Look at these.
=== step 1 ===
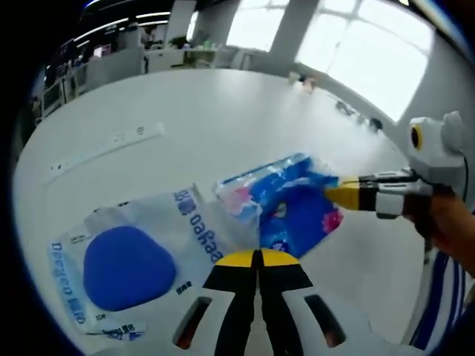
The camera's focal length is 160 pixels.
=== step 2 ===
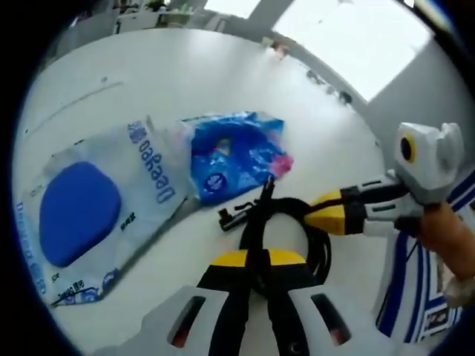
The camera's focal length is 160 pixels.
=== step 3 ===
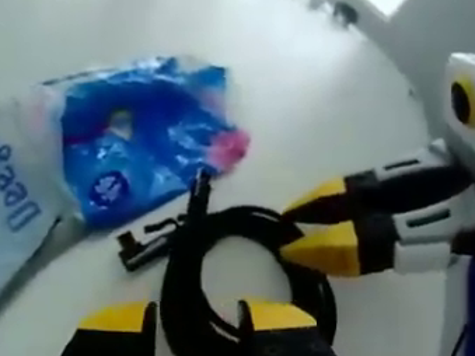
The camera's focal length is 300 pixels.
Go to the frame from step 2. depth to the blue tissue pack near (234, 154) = 16.3 cm
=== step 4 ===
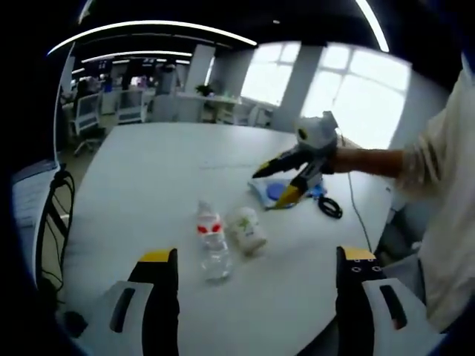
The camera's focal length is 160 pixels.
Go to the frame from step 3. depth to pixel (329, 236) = 15.8 cm
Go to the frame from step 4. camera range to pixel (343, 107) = 208.8 cm
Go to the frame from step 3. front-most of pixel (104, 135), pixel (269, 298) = Pixel (104, 135)
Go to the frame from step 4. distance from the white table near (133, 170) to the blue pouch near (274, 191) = 47.1 cm
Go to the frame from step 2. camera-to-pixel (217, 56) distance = 32.2 cm
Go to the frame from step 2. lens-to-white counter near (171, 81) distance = 19.2 cm
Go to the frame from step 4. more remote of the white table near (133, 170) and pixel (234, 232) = The white table near (133, 170)
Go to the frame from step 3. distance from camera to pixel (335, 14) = 108.9 cm
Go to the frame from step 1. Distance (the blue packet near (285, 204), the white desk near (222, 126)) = 20.1 cm
